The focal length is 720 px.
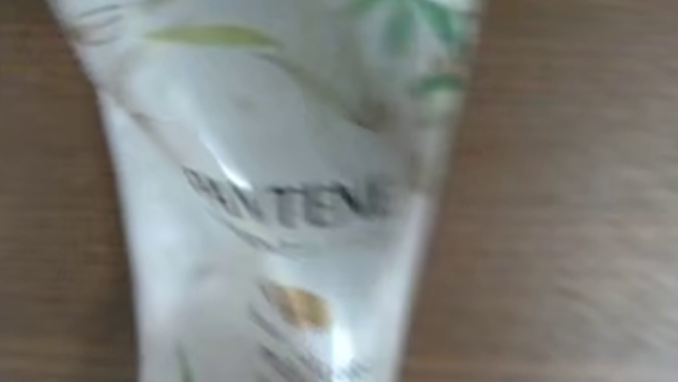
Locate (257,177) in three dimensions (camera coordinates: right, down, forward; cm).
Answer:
(-1.3, -0.2, 12.2)

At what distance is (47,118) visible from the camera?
137 millimetres

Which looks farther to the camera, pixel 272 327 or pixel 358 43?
pixel 272 327

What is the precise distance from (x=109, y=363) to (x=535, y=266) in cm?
10.0

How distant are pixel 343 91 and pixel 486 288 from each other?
0.060 metres

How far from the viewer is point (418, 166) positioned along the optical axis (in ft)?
0.440

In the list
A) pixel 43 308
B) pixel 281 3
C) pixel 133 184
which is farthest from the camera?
pixel 43 308

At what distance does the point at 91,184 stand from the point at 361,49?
0.208 ft

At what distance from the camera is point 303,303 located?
0.451 ft

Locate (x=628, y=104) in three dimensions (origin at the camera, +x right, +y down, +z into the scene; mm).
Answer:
(53, -16, 127)

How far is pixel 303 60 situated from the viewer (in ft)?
0.374

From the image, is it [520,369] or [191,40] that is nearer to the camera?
[191,40]

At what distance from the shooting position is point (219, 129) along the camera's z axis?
119 millimetres

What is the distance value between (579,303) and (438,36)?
2.78 inches

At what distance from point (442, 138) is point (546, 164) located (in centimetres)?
2.1

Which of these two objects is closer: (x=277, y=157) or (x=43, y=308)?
(x=277, y=157)

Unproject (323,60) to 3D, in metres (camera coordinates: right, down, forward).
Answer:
(-0.002, -0.021, 0.114)

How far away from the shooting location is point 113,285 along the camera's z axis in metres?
0.159

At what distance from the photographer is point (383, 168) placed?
0.128 meters

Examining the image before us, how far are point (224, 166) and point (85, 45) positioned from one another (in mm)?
30

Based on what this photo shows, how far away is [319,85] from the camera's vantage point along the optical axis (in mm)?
116

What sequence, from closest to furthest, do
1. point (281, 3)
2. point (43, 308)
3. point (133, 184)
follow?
point (281, 3) < point (133, 184) < point (43, 308)

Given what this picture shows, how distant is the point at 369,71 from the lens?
0.385ft
